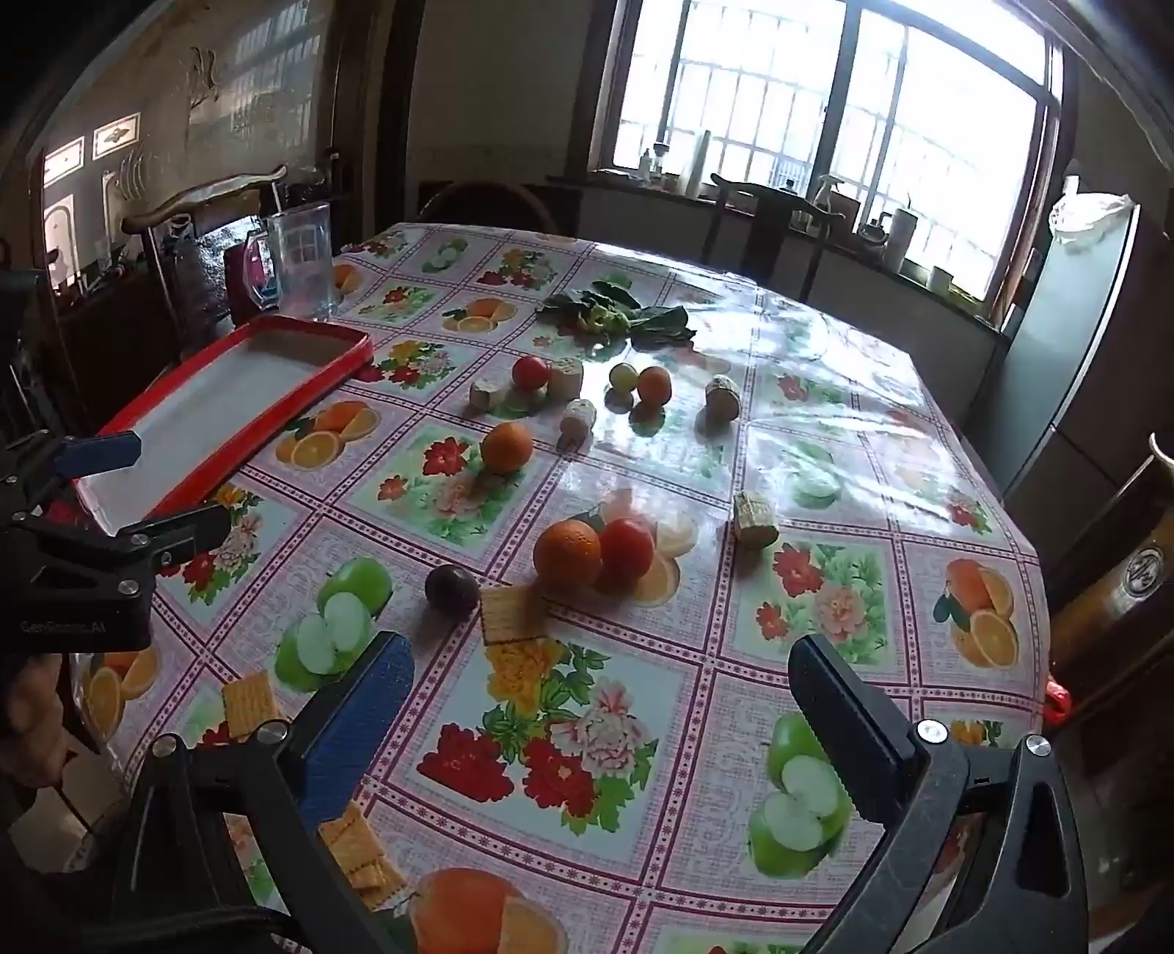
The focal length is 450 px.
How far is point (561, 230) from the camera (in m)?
1.581
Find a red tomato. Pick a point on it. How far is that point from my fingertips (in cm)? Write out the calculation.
Where the fingertips would meet: at (603, 629), depth ≈ 12.9 cm
Red tomato: at (625, 541), depth ≈ 23.8 cm
Ahead = object depth − fingertip depth = 23.8 − 12.9 = 10.9 cm
Right of the fingertips ≈ 1.3 cm
Down from the fingertips ≈ -1.7 cm
Straight-line distance = √(ahead² + right² + down²) = √(10.9² + 1.3² + (-1.7)²) = 11.1 cm
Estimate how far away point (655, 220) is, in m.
1.421
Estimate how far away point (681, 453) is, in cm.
34.7
